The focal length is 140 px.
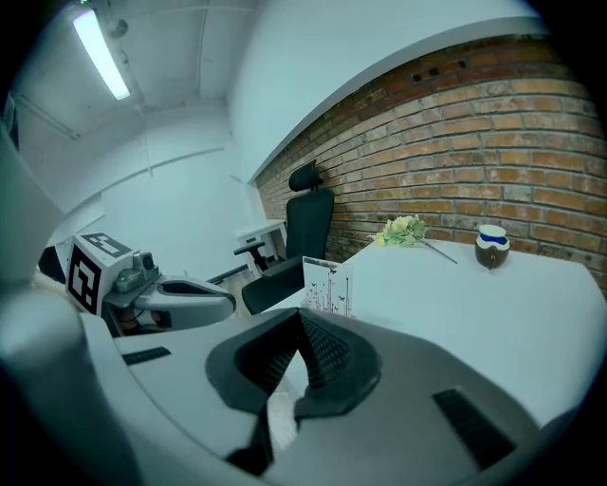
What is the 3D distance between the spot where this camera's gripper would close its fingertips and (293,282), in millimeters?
567

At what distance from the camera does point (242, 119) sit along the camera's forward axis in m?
1.46

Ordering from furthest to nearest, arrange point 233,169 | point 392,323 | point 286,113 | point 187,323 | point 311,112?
point 233,169, point 286,113, point 311,112, point 392,323, point 187,323

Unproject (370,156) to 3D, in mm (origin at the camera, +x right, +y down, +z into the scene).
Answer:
(335, -419, 614)

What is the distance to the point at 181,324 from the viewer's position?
0.321 ft

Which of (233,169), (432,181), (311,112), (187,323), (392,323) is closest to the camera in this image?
(187,323)

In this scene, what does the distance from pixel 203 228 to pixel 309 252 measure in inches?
77.94

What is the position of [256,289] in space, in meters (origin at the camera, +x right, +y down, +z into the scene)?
(-0.321, 0.343, 0.936)

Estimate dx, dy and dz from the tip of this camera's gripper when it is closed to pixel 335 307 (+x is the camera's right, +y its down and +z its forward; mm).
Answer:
(55, 47, 94)

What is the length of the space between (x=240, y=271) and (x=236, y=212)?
1.04 m

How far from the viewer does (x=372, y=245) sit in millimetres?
518

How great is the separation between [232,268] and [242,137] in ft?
6.80

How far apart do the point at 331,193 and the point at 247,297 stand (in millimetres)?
853

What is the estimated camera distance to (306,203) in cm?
96.7

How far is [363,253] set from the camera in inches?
18.78

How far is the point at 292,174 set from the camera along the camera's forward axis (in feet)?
3.39

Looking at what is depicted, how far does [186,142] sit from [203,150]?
328 mm

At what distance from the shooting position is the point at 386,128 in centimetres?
48.8

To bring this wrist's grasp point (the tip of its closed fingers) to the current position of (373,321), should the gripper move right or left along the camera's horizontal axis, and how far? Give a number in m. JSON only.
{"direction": "right", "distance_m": 0.137}

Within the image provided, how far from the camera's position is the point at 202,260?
2.06 metres

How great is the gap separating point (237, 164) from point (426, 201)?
2.60m

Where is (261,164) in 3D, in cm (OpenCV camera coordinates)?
(-45.4, -82.7, 142.6)

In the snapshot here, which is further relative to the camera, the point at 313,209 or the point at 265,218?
the point at 265,218

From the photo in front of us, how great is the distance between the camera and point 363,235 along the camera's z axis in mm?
837

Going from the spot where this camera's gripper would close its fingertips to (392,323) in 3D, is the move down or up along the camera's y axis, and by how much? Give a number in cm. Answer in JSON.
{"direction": "down", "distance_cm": 9.5}

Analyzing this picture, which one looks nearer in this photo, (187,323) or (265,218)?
(187,323)

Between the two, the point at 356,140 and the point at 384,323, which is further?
the point at 356,140
